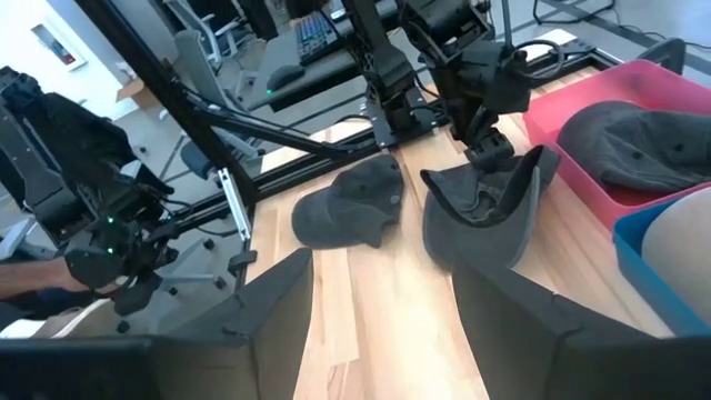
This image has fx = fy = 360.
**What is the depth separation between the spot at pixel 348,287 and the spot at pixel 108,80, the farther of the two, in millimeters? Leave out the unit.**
4111

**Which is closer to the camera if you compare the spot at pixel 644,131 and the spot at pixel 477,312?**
spot at pixel 477,312

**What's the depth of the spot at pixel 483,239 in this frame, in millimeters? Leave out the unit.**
489

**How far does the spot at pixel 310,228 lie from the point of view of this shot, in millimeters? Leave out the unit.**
632

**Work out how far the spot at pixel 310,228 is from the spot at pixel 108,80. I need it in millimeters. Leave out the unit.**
5339

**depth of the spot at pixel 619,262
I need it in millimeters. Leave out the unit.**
393

